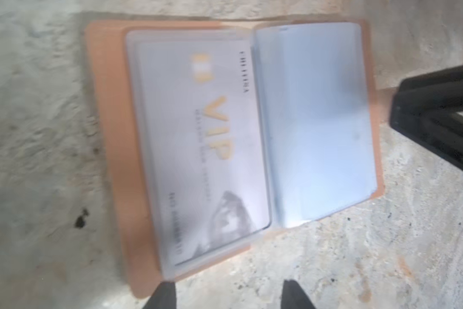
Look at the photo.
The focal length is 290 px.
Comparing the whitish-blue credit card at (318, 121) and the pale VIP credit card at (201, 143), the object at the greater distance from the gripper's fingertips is the whitish-blue credit card.
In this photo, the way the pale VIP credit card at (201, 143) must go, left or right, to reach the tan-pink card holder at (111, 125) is left.
